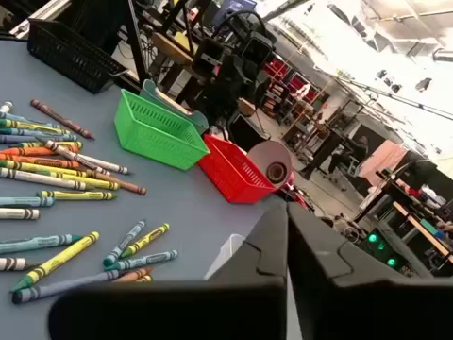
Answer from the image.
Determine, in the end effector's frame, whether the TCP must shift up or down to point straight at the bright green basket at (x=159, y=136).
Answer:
down
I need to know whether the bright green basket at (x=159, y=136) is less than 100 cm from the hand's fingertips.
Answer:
yes
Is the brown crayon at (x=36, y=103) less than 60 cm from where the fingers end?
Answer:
yes
